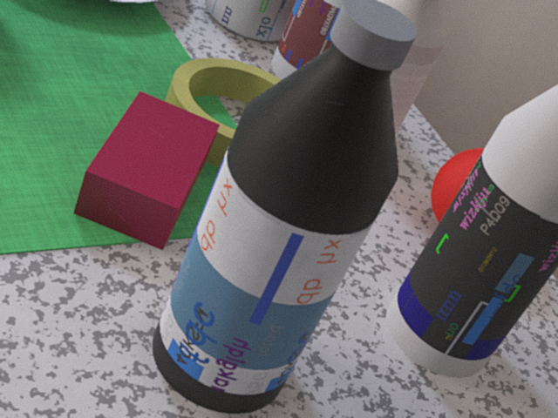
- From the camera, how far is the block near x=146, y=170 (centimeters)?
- Close to 49.8 centimeters.
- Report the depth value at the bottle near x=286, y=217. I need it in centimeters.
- Estimated at 36.0 centimeters.
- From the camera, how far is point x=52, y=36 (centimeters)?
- Depth: 62.4 centimeters.
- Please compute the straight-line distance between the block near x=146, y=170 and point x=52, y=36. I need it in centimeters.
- About 17.9 centimeters apart.
